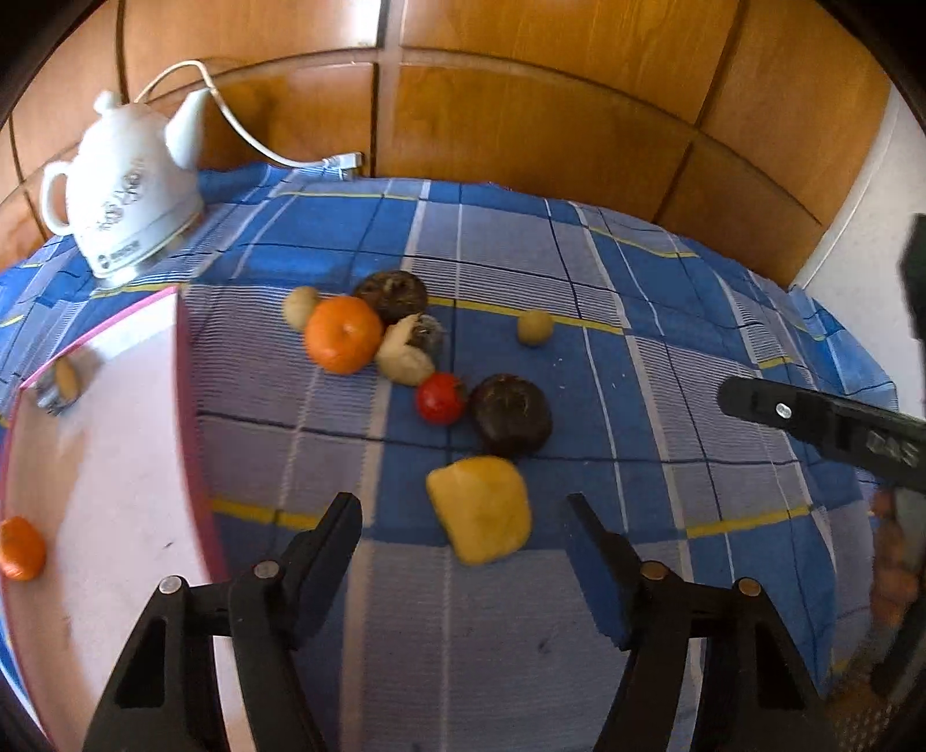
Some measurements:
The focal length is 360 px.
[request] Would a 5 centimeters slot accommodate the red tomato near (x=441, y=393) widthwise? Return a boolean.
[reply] true
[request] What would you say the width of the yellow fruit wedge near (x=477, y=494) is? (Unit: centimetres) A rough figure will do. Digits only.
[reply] 4
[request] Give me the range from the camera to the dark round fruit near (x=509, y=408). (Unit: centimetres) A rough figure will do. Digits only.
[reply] 17
